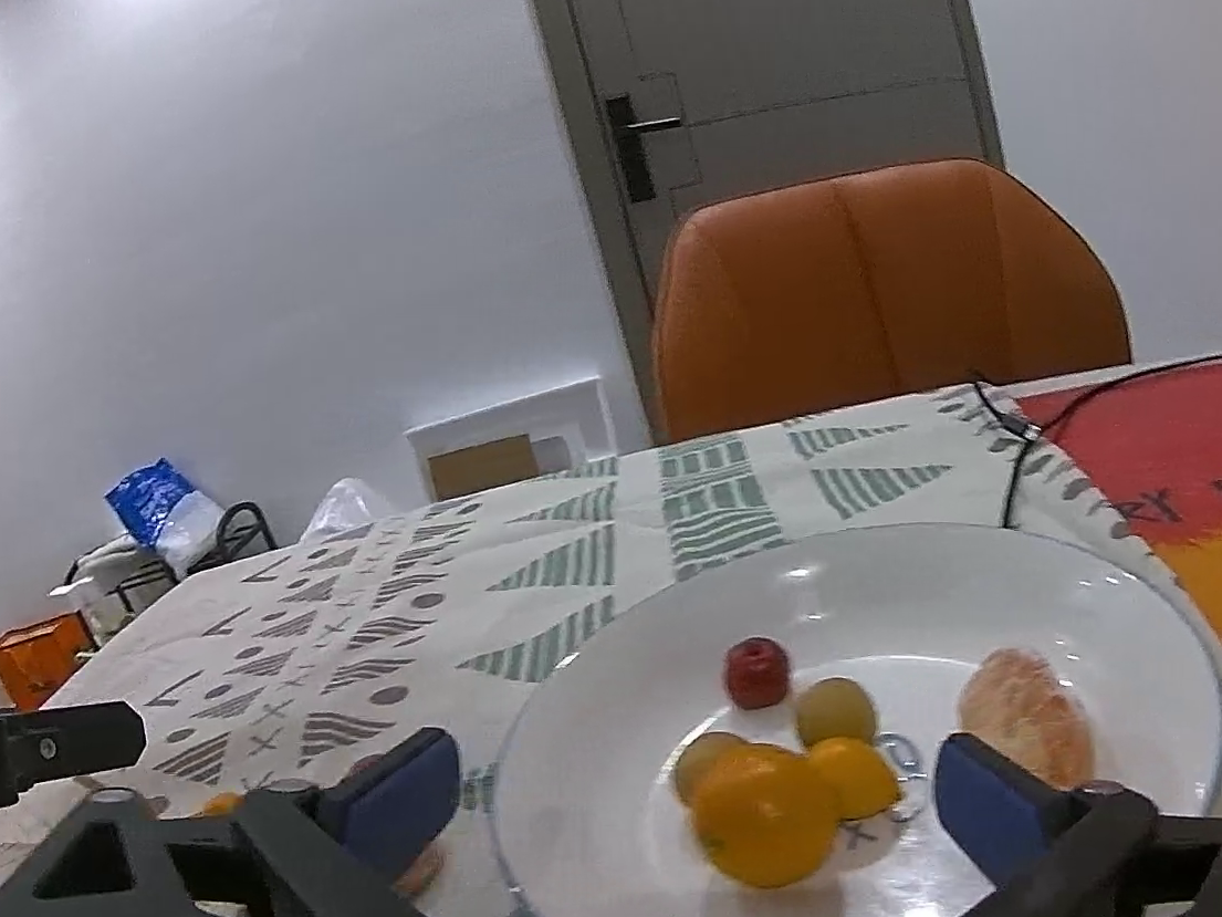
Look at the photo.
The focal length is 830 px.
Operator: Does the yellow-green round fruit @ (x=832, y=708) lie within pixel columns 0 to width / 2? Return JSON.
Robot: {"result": "no"}
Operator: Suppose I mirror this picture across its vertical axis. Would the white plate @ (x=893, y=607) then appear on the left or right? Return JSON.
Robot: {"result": "left"}
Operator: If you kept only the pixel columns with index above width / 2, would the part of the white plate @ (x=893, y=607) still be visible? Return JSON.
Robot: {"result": "yes"}
